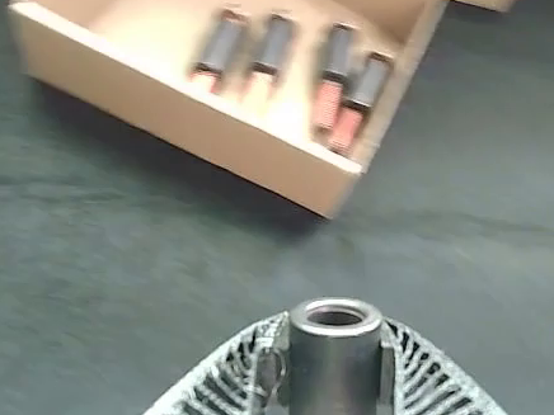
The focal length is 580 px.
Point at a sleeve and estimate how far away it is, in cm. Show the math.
Location: (334, 387)
Edges: (287, 392), (378, 397)
Apparent size = √((378 - 287)² + (397 - 392)²) = 91 px
True size ≈ 2.0 cm
Depth = focal length × true size / apparent size = 580 × 2.0 / 91 = 12.7 cm
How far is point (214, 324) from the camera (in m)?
0.248
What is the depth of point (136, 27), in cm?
30.2
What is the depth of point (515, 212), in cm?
34.1
